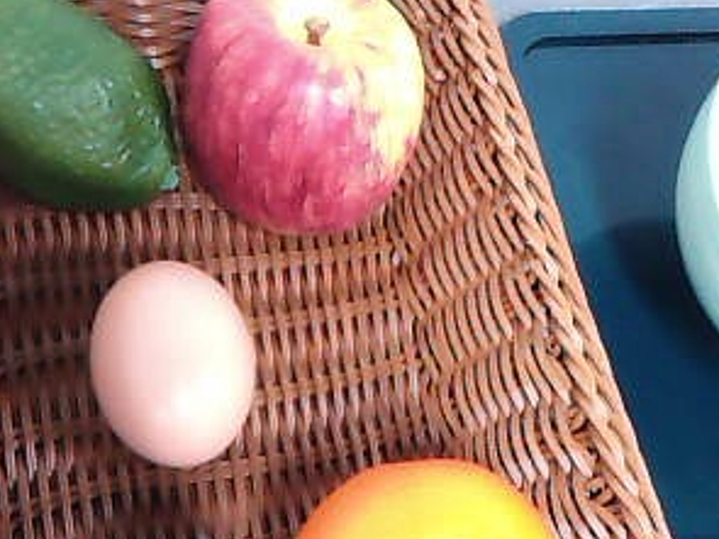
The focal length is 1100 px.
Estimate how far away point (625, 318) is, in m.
0.398
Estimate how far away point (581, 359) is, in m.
0.313
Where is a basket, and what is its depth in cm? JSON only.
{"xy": [427, 332], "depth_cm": 35.5}
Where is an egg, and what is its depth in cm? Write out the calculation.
Pixel: (171, 357)
Opposite edges: (173, 262), (173, 467)
Size in the image = 467 - 262 = 205 px
True size ≈ 5.7 cm
Distance from the camera = focal length * true size / size in the image = 1100 * 5.7 / 205 = 30.6 cm
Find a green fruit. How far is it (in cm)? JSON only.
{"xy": [10, 69], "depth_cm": 29.5}
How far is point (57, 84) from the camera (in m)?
0.299
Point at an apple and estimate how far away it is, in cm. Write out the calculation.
Pixel: (303, 113)
Opposite edges: (186, 79), (418, 126)
Size in the image = sqrt((418 - 186)^2 + (126 - 79)^2) = 237 px
True size ≈ 6.6 cm
Distance from the camera = focal length * true size / size in the image = 1100 * 6.6 / 237 = 30.6 cm
